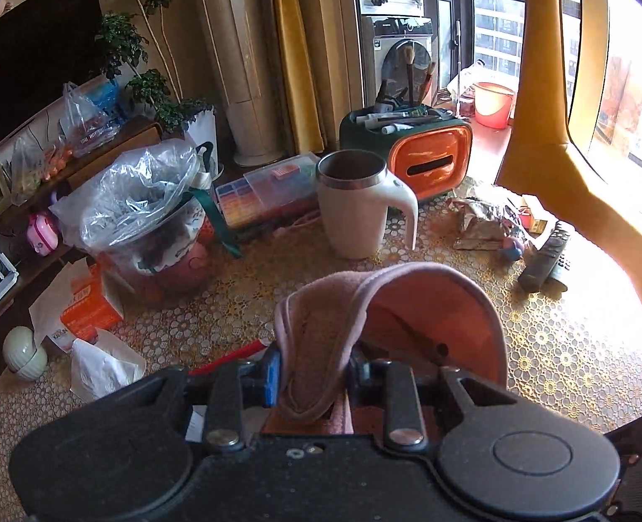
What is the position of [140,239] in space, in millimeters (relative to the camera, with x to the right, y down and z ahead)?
(-214, -27, 325)

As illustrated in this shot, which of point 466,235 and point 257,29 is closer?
point 466,235

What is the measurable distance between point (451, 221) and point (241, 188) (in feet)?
1.141

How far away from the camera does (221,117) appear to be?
1.472 metres

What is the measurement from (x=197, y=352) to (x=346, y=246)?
234 mm

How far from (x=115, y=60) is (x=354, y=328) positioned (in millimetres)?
1561

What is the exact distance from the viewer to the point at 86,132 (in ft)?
3.382

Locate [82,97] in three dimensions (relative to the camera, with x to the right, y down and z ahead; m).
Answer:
(-1.102, -0.781, 0.977)

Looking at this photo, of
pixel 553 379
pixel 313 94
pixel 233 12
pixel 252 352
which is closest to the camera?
pixel 252 352

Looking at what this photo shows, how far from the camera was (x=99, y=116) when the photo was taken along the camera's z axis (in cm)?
107.2

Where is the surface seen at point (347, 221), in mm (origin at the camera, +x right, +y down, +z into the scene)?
(31, -47, 375)

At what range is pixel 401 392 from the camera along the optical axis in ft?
0.249

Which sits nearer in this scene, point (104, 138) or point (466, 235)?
point (466, 235)

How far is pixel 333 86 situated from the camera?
4.405 feet

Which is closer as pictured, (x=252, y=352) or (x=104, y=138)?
(x=252, y=352)

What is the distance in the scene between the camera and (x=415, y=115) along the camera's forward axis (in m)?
0.411

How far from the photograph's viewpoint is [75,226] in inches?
10.24

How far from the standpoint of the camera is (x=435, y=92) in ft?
6.420

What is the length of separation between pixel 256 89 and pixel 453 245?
1324 mm

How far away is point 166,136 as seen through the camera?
4.076ft

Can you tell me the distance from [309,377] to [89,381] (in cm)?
37.1

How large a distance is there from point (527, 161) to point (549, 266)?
524 millimetres

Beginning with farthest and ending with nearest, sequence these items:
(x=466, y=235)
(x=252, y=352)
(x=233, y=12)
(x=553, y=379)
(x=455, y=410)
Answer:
(x=233, y=12)
(x=466, y=235)
(x=553, y=379)
(x=252, y=352)
(x=455, y=410)
